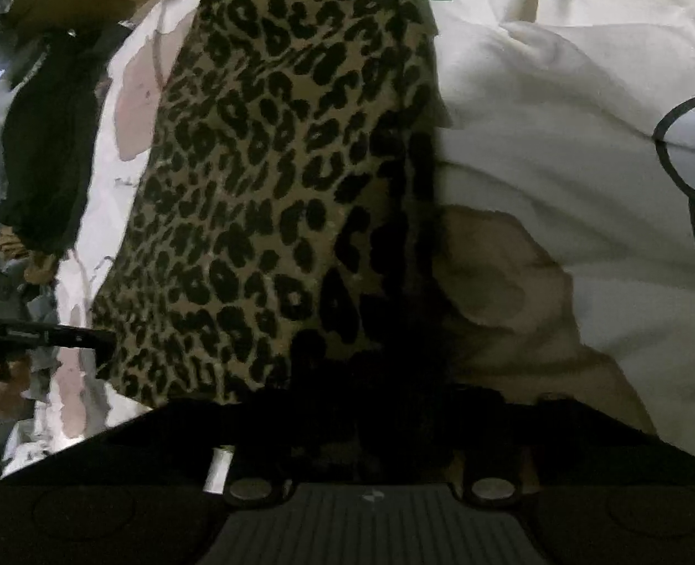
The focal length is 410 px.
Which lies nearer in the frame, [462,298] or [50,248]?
[462,298]

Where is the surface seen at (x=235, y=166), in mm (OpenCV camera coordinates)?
(-66, -67, 229)

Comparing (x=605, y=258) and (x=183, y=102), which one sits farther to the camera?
(x=183, y=102)

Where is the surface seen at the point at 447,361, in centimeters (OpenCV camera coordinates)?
(3.5, 2.8, 14.1)

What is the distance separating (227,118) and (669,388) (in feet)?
0.826

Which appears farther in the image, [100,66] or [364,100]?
[100,66]

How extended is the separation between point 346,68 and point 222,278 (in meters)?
0.123

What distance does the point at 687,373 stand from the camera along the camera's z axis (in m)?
0.086

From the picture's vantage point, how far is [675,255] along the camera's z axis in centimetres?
9.0

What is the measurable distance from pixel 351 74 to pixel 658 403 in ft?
0.570

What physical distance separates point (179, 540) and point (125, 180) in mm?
434

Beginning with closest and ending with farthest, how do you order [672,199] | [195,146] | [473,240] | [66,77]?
[672,199] → [473,240] → [195,146] → [66,77]

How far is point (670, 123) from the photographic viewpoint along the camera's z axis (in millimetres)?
90

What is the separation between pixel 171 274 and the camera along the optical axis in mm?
259

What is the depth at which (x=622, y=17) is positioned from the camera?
0.103 meters

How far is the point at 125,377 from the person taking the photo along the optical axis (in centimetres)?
29.9

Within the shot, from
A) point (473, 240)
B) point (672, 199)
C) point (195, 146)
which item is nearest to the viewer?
point (672, 199)

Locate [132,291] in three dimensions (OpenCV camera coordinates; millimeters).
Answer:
(-177, 8, 307)

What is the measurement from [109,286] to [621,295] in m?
0.393

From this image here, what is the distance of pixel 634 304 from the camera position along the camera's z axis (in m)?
0.099

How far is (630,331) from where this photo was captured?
99mm

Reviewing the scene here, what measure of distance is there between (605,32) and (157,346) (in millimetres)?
306

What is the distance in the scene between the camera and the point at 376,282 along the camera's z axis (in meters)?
0.149
